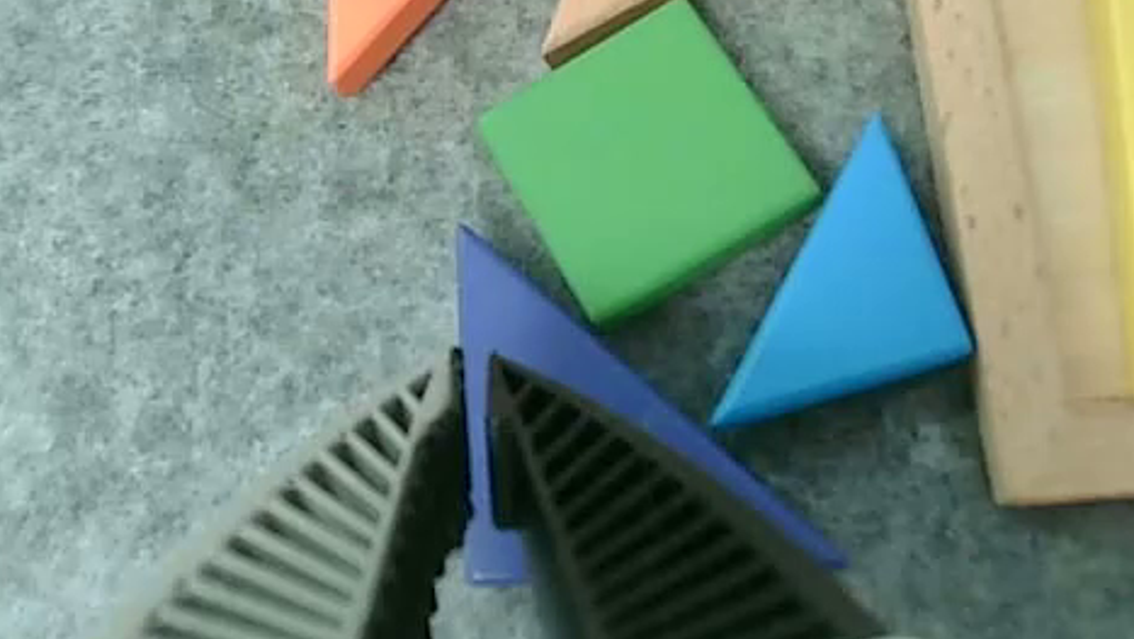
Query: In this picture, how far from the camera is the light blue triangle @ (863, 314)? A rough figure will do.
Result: 14 cm
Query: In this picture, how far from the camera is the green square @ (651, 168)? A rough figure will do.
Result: 15 cm
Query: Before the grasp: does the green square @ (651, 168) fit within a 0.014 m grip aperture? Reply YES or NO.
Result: NO
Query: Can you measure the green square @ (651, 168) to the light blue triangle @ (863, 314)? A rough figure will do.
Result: 3 cm
